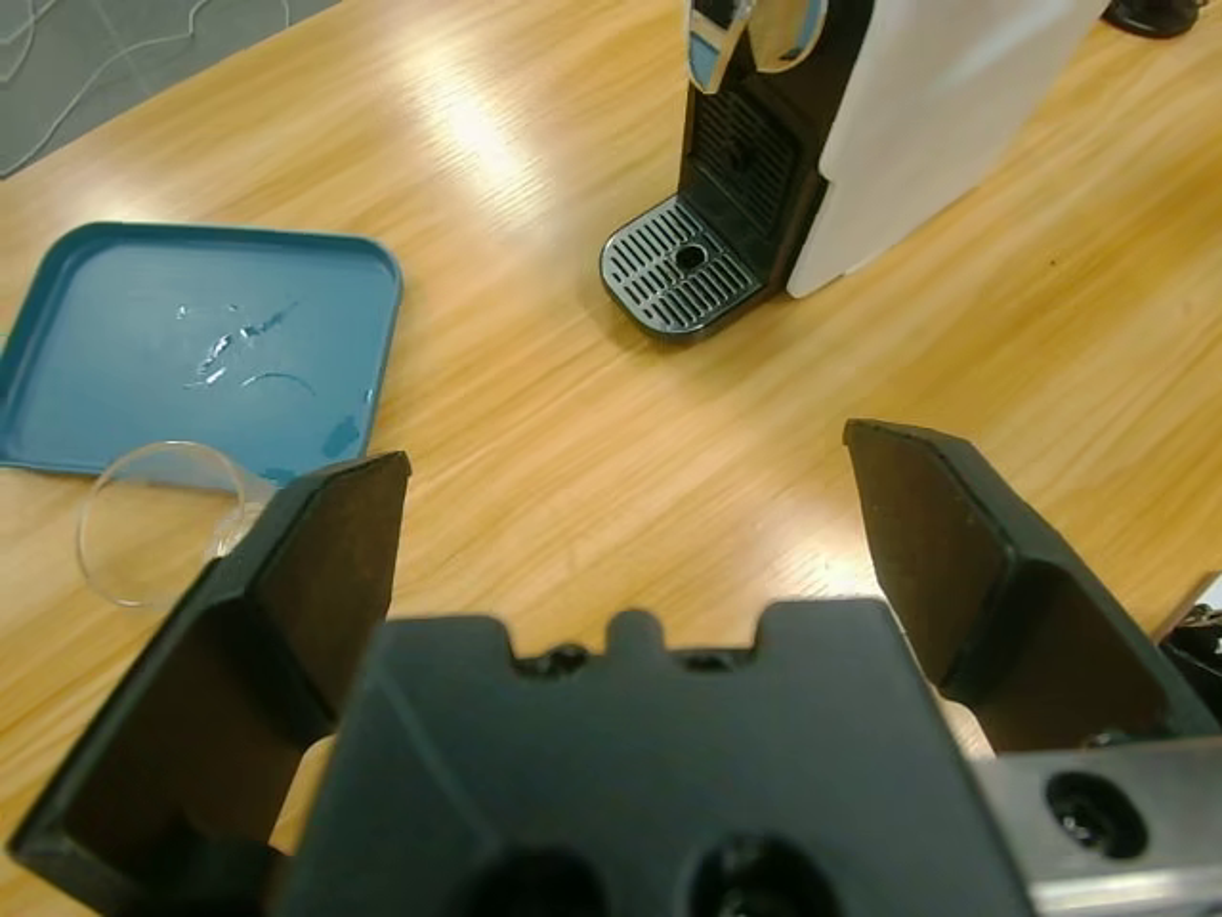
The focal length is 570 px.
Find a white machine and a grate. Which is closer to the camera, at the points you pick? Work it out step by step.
White machine: at (846, 115), depth ≈ 22.3 cm
Grate: at (669, 268), depth ≈ 34.0 cm
Compare the depths: 22.3 < 34.0
Closer to the camera: white machine
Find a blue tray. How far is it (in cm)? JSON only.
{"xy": [239, 342], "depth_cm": 34.8}
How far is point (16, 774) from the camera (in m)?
0.280
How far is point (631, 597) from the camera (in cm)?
30.8
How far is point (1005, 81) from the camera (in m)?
0.271
